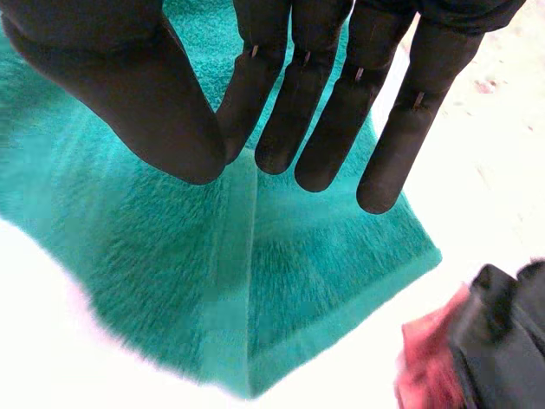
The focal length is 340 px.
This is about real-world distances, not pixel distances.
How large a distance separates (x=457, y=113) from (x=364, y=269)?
0.409m

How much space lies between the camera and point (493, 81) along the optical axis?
0.482m

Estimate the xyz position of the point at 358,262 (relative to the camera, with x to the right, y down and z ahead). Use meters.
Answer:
(0.057, 0.038, 0.228)

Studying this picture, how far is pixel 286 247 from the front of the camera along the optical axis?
0.196 meters

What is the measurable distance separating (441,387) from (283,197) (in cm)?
14.6

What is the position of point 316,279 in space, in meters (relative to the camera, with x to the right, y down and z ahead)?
(0.026, 0.044, 0.201)

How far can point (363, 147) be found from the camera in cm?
30.4

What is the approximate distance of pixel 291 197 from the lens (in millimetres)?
212

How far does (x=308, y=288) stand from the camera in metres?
0.195

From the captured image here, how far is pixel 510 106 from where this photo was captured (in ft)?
1.566

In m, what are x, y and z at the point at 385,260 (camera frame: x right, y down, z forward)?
(0.082, 0.041, 0.248)

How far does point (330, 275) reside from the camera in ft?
0.685

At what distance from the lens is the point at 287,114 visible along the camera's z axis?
13.1 centimetres

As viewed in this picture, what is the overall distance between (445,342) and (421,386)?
0.033 metres

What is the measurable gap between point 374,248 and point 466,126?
1.244 ft

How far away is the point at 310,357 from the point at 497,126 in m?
0.476

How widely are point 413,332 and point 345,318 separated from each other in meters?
0.064

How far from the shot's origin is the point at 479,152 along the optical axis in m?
0.510
